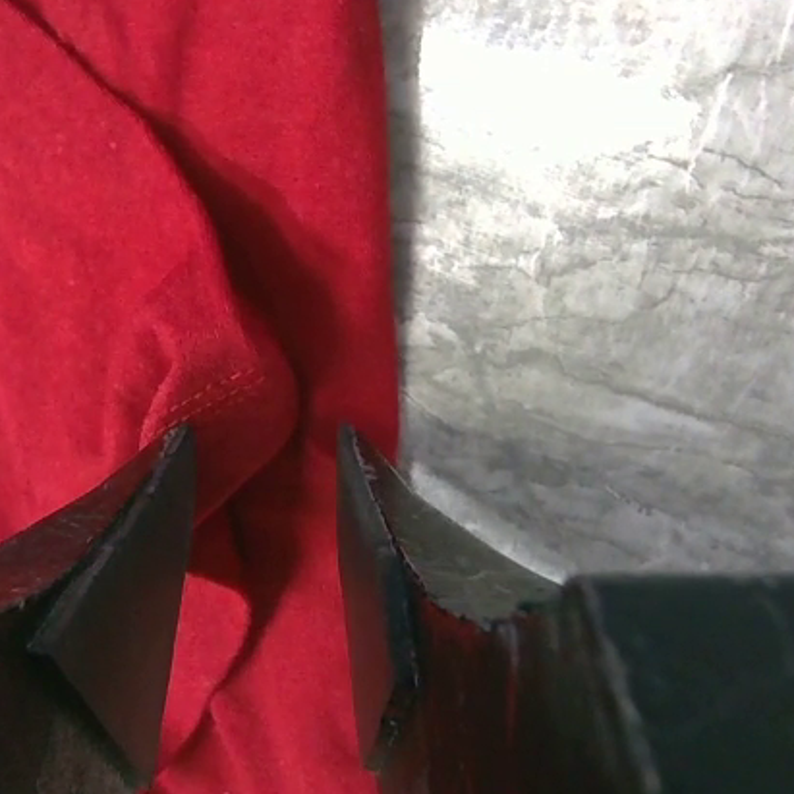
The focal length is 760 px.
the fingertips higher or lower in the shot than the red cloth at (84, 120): Lower
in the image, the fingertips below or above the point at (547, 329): Below
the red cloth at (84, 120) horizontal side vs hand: Left
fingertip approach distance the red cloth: 7.2 cm
